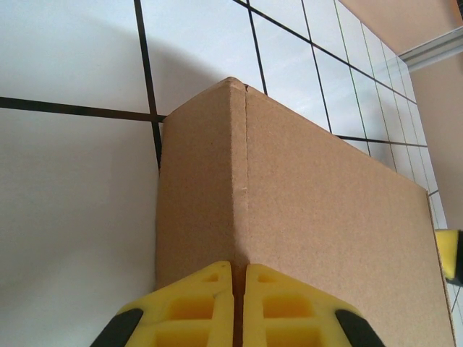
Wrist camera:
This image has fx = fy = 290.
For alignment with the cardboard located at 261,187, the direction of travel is right.
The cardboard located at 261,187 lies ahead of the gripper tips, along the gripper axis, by 31 mm.
